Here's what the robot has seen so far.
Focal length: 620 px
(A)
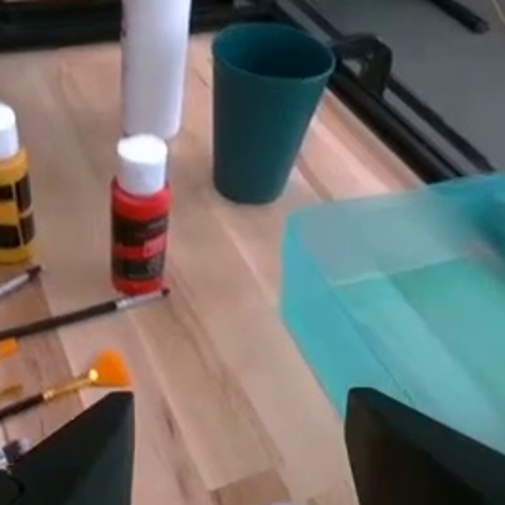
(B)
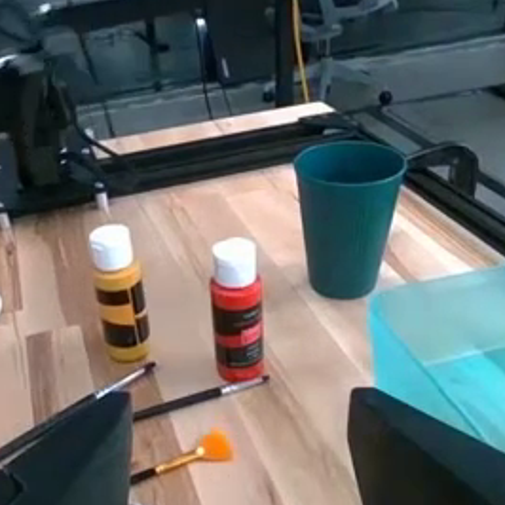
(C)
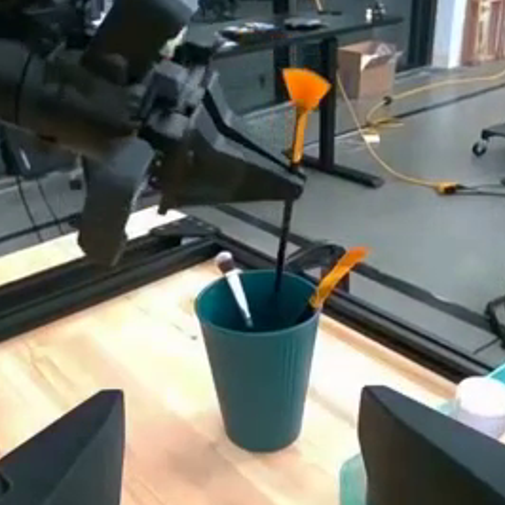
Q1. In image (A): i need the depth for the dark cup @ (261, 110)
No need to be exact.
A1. About 39 centimeters.

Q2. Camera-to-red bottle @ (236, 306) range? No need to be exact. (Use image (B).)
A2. About 39 centimeters.

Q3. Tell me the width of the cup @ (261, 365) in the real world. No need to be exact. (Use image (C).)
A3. About 7 centimeters.

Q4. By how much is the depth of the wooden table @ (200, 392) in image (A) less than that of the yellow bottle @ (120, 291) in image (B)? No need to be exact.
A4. 7 centimeters.

